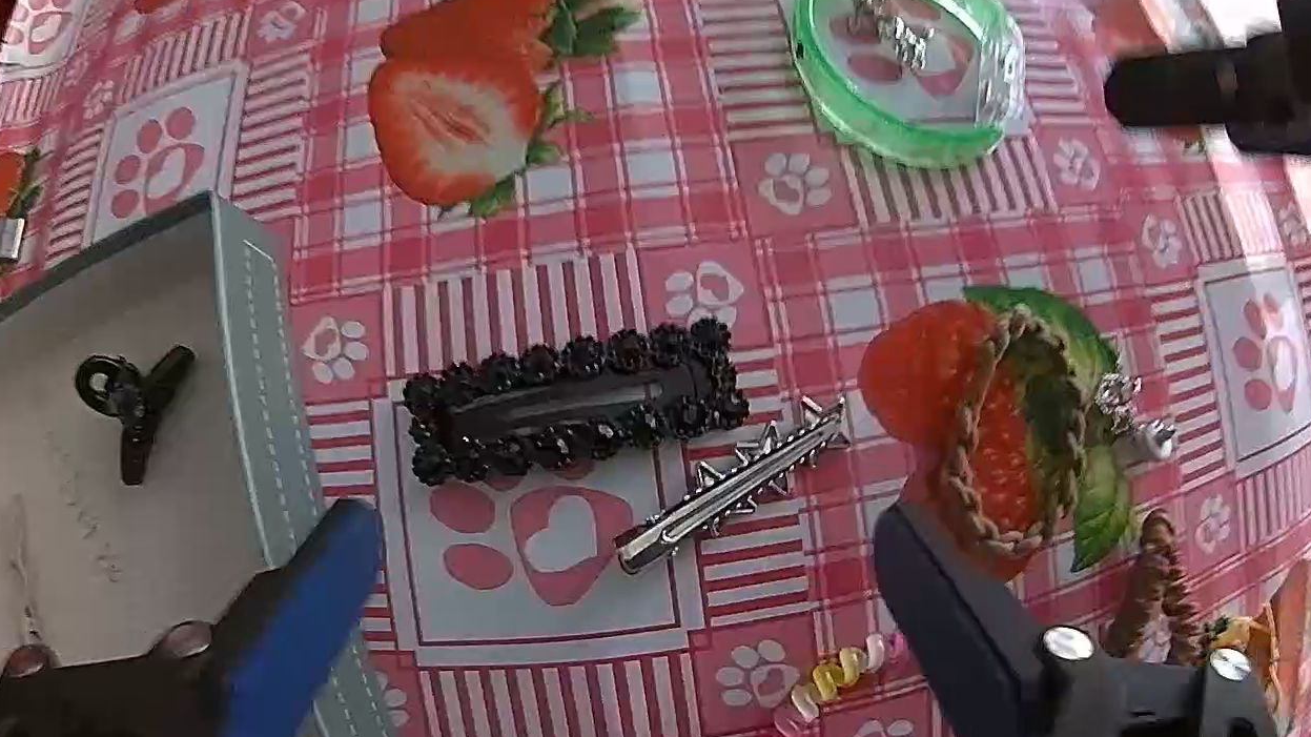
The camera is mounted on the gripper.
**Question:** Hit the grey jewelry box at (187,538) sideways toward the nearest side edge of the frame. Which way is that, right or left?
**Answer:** left

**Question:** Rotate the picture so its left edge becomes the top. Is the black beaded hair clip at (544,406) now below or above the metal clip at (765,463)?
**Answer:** above

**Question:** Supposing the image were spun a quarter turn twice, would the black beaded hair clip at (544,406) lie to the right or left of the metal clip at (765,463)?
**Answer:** right

